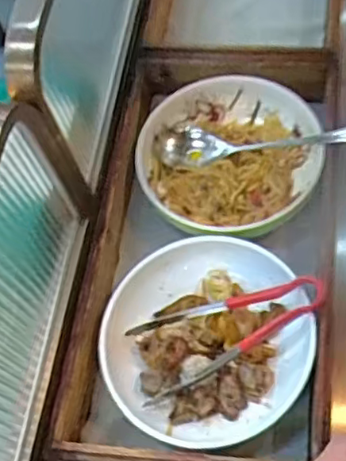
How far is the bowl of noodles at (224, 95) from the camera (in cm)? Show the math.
Endpoints: (134, 156), (326, 156)
Real size: about 26.0 cm
Size in the image = 326 - 134 = 192 px
Focal length: about 600 px
Depth = focal length * real size / size in the image = 600 * 26.0 / 192 = 81.2 cm
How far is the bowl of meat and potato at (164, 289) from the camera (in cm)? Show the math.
Endpoints: (97, 344), (317, 344)
Real size: about 25.7 cm
Size in the image = 317 - 97 = 220 px
Depth = focal length * real size / size in the image = 600 * 25.7 / 220 = 70.1 cm
